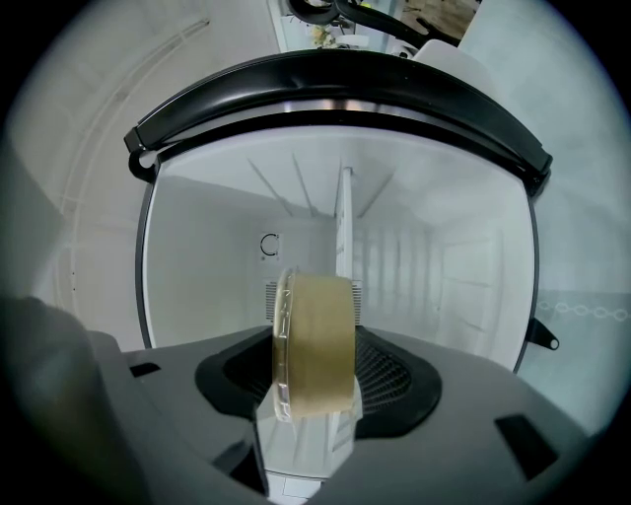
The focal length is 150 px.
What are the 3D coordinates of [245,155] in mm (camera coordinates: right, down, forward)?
(-60, -83, 107)

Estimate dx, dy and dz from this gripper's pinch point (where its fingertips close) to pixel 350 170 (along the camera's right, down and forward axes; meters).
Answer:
(0.039, -0.131, 0.021)

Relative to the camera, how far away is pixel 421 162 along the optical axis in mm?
103

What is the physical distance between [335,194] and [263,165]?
0.312 ft

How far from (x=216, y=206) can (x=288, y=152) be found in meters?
0.136

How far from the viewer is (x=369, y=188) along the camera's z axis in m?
0.160

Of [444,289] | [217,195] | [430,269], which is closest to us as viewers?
[217,195]

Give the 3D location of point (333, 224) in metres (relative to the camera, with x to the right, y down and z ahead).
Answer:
(0.033, -0.055, 0.285)

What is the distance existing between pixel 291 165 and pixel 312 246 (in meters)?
0.176

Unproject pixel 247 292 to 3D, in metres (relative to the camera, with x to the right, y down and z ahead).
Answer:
(-0.136, 0.078, 0.274)

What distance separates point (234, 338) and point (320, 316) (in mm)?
50

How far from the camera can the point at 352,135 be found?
0.090 metres

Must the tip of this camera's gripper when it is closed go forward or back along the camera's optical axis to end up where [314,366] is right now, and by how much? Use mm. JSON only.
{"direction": "back", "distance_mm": 32}

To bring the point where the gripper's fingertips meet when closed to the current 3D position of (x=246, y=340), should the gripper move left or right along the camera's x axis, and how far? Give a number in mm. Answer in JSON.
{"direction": "left", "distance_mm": 29}

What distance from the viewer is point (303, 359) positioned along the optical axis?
0.075 metres

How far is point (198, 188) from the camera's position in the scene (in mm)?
138

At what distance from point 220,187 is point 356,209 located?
0.629ft

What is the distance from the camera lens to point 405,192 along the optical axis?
6.22 inches

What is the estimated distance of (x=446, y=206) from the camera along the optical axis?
177 mm

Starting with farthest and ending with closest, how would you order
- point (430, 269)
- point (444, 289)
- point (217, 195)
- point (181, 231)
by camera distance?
point (430, 269) > point (444, 289) > point (217, 195) > point (181, 231)

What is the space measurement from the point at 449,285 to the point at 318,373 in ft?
0.890

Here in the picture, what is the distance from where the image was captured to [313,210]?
239mm

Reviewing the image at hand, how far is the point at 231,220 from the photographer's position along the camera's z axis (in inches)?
8.50

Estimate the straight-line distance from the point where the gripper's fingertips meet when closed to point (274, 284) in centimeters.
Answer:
19.8

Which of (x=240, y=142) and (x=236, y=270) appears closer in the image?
(x=240, y=142)

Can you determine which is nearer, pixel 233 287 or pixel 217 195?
pixel 217 195

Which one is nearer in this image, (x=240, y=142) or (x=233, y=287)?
(x=240, y=142)
